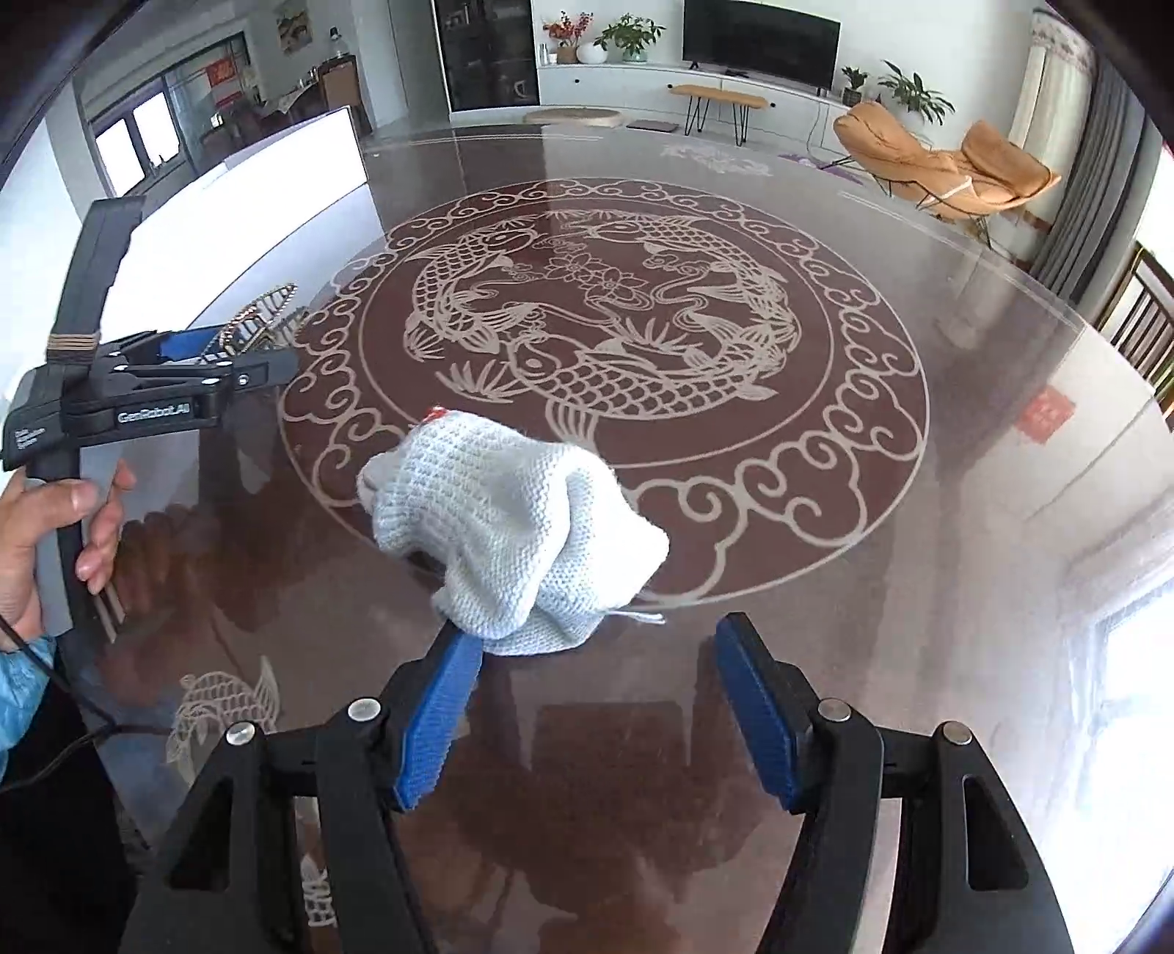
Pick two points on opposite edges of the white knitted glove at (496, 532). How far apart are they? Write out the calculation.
Physical size ≈ 4.7 cm
Opposite edges: (445, 581), (585, 450)
Size in the image = √((585 - 445)² + (581 - 450)²) = 192 px
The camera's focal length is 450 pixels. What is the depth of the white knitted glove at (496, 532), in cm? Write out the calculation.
Distance from the camera = focal length × physical size / size in the image = 450 × 4.7 / 192 = 11.0 cm
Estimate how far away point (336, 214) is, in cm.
31.6
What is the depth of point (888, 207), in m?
0.305
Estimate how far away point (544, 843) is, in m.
0.099
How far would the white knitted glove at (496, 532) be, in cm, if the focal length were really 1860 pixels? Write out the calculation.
Distance from the camera = focal length × physical size / size in the image = 1860 × 4.7 / 192 = 45.5 cm
